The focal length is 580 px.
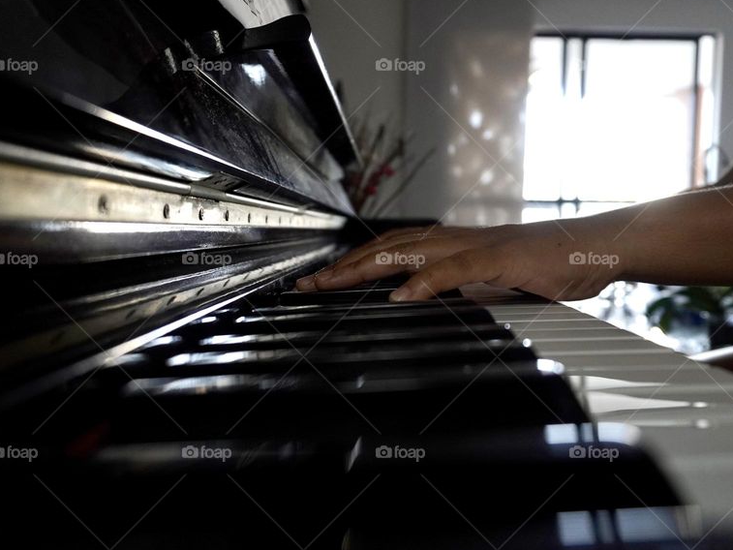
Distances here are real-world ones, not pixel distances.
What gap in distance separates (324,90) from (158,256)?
2.24 feet

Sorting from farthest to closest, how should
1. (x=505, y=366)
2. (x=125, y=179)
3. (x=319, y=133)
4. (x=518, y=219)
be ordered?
(x=518, y=219) > (x=319, y=133) > (x=125, y=179) > (x=505, y=366)

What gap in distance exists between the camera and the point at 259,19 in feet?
2.56

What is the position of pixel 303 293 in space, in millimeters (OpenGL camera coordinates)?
(-63, -19, -578)

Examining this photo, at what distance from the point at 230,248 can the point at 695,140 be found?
19.1ft

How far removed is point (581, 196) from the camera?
531 cm

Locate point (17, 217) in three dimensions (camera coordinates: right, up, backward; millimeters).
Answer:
(-198, 33, -332)

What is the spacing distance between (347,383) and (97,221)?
0.26 m

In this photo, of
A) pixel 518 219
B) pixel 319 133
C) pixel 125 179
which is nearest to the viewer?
pixel 125 179

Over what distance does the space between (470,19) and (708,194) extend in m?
4.55

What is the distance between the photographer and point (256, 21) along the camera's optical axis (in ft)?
2.41

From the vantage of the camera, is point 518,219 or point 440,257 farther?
point 518,219

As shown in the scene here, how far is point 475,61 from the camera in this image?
4630 millimetres

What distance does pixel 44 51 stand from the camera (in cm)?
42

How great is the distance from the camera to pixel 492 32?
4.64 meters

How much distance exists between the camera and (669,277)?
0.58 metres

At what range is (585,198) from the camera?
533 centimetres

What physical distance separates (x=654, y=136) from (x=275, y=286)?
5.71 meters

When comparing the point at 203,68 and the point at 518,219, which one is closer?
the point at 203,68

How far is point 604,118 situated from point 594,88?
0.30 meters

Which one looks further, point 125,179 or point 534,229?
point 534,229

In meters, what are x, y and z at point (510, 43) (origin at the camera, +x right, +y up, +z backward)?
(1.17, 1.88, -4.66)

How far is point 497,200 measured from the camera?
15.7 ft
